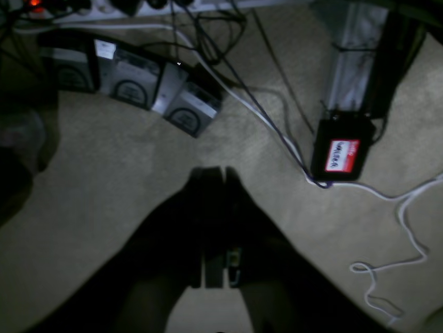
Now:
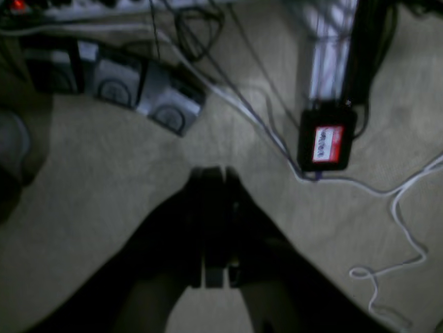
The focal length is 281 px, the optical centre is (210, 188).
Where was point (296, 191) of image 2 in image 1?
[305, 192]
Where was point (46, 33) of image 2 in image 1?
[64, 29]
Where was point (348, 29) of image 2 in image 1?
[375, 41]
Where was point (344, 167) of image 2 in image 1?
[356, 177]
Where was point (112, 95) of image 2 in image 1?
[128, 96]
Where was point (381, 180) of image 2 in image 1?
[392, 186]
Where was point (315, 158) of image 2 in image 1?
[328, 168]
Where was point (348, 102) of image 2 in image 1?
[367, 114]
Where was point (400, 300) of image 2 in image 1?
[398, 293]
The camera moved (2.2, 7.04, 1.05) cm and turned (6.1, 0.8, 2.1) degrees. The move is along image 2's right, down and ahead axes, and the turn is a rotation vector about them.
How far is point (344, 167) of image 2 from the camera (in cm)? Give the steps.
Same point in image 1: (356, 177)
Lens distortion: small
Without the rotation = (356, 177) rotated by (-6.1, -0.8, -2.1) degrees = (351, 202)
Disparity in y = 202 − 167 = 35 px
Pixels from centre = 202 − 188 = 14 px
Depth = (focal length × move down − pixels from centre × move ahead) ÷ disparity = (281 × 7.04 − 14 × 1.05) ÷ 35 = (1978.24 − 14.7) ÷ 35 = 1963.54 ÷ 35 = 56.1 cm
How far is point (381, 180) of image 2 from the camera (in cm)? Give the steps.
Same point in image 1: (392, 186)
Lens distortion: small
Without the rotation = (392, 186) rotated by (-6.1, -0.8, -2.1) degrees = (387, 209)
Disparity in y = 209 − 180 = 29 px
Pixels from centre = 209 − 188 = 21 px
Depth = (focal length × move down − pixels from centre × move ahead) ÷ disparity = (281 × 7.04 − 21 × 1.05) ÷ 29 = (1978.24 − 22.05) ÷ 29 = 1956.19 ÷ 29 = 67.5 cm
